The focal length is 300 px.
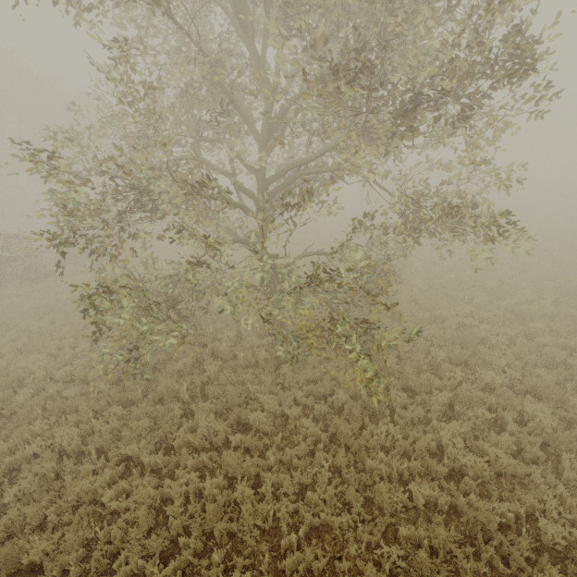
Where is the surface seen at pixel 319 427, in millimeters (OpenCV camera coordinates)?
(768, 3458, 7358)

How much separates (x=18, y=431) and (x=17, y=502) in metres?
1.85

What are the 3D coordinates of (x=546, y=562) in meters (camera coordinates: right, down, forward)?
(4.24, 4.50, 4.87)

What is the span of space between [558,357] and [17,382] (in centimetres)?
1638

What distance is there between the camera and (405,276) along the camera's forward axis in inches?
565

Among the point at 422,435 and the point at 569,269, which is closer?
the point at 422,435

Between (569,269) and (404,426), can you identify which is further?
(569,269)

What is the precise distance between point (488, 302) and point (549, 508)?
7.57 m

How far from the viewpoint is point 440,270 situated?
15085 mm

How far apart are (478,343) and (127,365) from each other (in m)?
11.8

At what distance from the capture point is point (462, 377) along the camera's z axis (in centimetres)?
868

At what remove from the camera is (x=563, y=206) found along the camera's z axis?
964 inches

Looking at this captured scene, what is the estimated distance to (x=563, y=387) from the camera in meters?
8.29

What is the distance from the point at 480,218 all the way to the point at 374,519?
6144mm

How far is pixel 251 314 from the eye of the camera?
322 inches

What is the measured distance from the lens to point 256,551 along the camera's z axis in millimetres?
5353

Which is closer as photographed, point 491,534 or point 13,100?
point 491,534

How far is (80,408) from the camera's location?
25.8ft

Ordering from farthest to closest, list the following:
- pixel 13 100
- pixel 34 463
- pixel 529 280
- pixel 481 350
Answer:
pixel 13 100
pixel 529 280
pixel 481 350
pixel 34 463

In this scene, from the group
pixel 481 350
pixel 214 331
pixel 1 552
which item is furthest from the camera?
pixel 214 331

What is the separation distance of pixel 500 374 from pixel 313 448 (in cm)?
593

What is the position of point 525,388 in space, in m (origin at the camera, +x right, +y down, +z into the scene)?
(6.50, 2.75, 8.12)

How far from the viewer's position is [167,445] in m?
7.34
